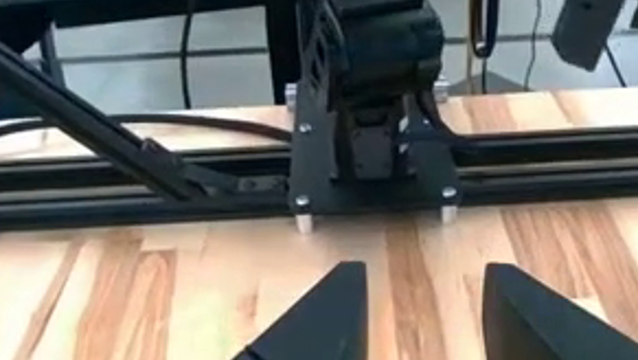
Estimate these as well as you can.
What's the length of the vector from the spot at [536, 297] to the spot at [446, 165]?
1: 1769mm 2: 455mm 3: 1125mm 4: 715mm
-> 2: 455mm
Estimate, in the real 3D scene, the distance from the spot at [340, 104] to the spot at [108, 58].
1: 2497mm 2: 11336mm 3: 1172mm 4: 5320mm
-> 1: 2497mm
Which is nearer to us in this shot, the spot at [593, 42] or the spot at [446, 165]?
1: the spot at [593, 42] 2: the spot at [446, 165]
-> 1: the spot at [593, 42]
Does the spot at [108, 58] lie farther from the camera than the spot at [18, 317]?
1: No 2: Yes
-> 2: Yes
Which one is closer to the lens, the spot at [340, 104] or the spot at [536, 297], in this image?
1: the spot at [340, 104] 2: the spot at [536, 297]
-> 2: the spot at [536, 297]
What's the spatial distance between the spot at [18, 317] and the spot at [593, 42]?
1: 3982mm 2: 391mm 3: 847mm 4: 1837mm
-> 2: 391mm
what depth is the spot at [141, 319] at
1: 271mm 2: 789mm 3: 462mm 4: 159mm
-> 3: 462mm
